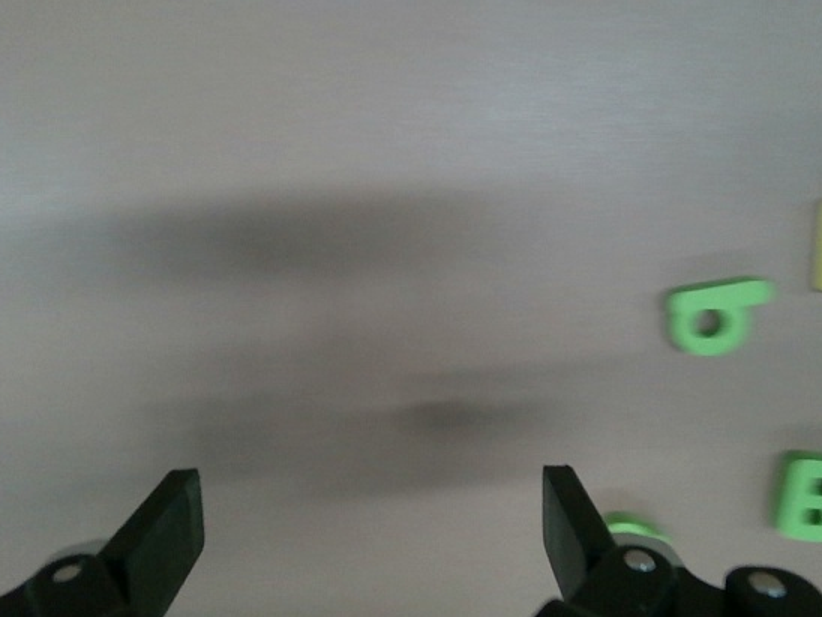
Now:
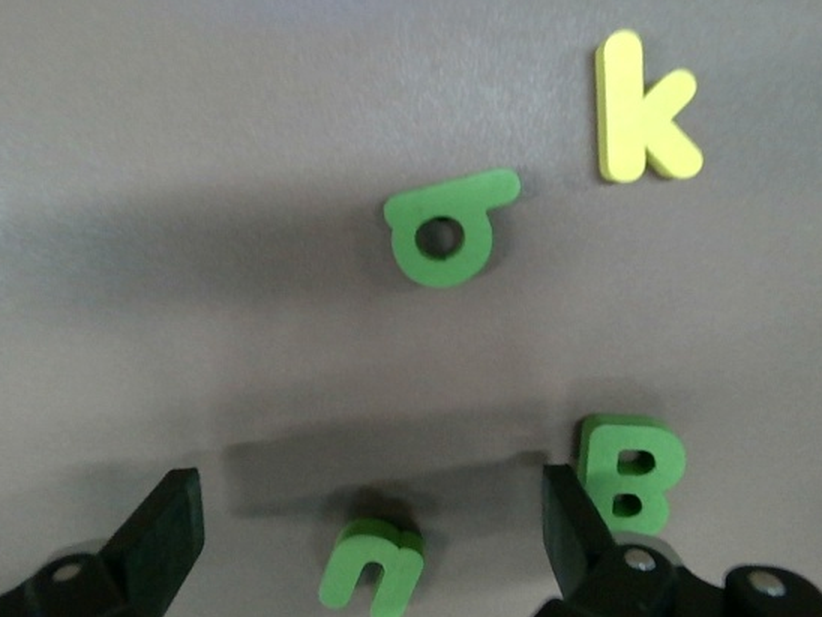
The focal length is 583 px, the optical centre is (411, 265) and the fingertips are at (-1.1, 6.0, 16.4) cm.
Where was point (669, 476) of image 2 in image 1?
out of view
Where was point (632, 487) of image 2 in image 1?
[821, 504]
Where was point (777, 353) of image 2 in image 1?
out of view
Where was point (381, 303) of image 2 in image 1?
[655, 361]
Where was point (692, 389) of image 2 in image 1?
out of view
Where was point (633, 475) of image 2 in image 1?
out of view
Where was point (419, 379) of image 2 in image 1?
[675, 415]
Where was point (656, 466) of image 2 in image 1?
out of view
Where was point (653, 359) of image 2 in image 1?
out of view
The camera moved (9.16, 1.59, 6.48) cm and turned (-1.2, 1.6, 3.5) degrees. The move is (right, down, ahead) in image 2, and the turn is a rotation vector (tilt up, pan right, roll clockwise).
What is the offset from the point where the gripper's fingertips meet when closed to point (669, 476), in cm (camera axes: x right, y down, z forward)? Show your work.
Same point in image 1: out of view, so can't triangulate
Depth ≈ 14.5 cm
Right of the camera = (x - centre x) × depth / focal length = (669 - 411) × 14.5 / 583 = 6.4 cm
Down from the camera = (y - centre y) × depth / focal length = (476 - 265) × 14.5 / 583 = 5.2 cm
Offset = (right, down, depth) - fingertips = (6.4, 5.2, 14.5) - (-1.1, 6.0, 16.4) = (7.5, -0.8, -1.9) cm
If I closed now, would that point be between the fingertips? no
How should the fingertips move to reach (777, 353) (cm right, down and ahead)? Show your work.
Same point in image 1: out of view, so can't triangulate
Depth ≈ 14.8 cm
Right of the camera = (x - centre x) × depth / focal length = (777 - 411) × 14.8 / 583 = 9.3 cm
Down from the camera = (y - centre y) × depth / focal length = (353 - 265) × 14.8 / 583 = 2.2 cm
Offset = (right, down, depth) - fingertips = (9.3, 2.2, 14.8) - (-1.1, 6.0, 16.4) = (10.4, -3.8, -1.6) cm
If I closed now, would that point be between the fingertips? no
